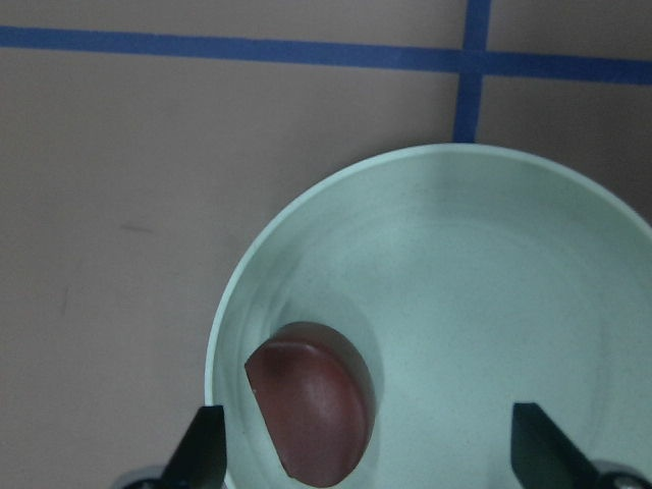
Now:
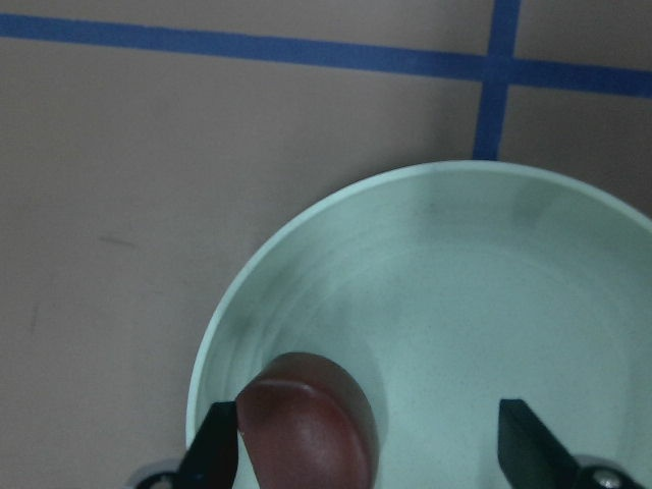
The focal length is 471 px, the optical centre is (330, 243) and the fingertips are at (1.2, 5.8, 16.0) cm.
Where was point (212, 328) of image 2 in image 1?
[225, 300]
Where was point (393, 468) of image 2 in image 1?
[390, 423]
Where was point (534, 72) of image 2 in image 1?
[505, 63]
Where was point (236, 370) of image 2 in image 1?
[247, 338]
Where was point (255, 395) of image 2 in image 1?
[264, 356]
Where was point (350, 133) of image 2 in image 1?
[344, 123]
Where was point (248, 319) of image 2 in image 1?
[256, 293]
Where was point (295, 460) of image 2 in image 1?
[301, 410]
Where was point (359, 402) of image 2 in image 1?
[357, 363]
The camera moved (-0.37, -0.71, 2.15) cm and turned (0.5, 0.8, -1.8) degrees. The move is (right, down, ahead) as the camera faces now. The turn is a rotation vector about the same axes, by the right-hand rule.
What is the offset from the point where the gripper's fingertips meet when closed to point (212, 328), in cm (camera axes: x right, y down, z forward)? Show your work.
In image 1: (225, 300)
Lens distortion: small
Without the rotation = (225, 300) rotated by (-0.5, -0.8, 1.8) degrees = (216, 301)
Parallax in y = 301 − 328 = -27 px
Pixels from centre = 301 − 243 = 58 px
Depth = (focal length × move down − pixels from centre × move ahead) ÷ parallax = (471 × (-0.71) − 58 × 2.15) ÷ (-27) = (-334.41 − 124.7) ÷ (-27) = -459.11 ÷ (-27) = 17.0 cm
Right of the camera = (x − centre x) × depth ÷ focal length = (212 − 330) × 17.0 ÷ 471 = -4.3 cm
Down from the camera = (y − centre y) × depth ÷ focal length = (328 − 243) × 17.0 ÷ 471 = 3.1 cm
Offset = (right, down, depth) − fingertips = (-4.3, 3.1, 17.0) − (1.2, 5.8, 16.0) = (-5.5, -2.7, 1.0) cm
Between the fingers? no
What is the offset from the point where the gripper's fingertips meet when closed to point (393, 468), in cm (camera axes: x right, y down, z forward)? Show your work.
In image 1: (390, 423)
Lens distortion: small
Without the rotation = (390, 423) rotated by (-0.5, -0.8, 1.8) degrees = (378, 429)
Parallax in y = 429 − 468 = -39 px
Pixels from centre = 429 − 243 = 186 px
Depth = (focal length × move down − pixels from centre × move ahead) ÷ parallax = (471 × (-0.71) − 186 × 2.15) ÷ (-39) = (-334.41 − 399.9) ÷ (-39) = -734.31 ÷ (-39) = 18.8 cm
Right of the camera = (x − centre x) × depth ÷ focal length = (393 − 330) × 18.8 ÷ 471 = 2.5 cm
Down from the camera = (y − centre y) × depth ÷ focal length = (468 − 243) × 18.8 ÷ 471 = 9.0 cm
Offset = (right, down, depth) − fingertips = (2.5, 9.0, 18.8) − (1.2, 5.8, 16.0) = (1.3, 3.2, 2.8) cm
Between the fingers? no
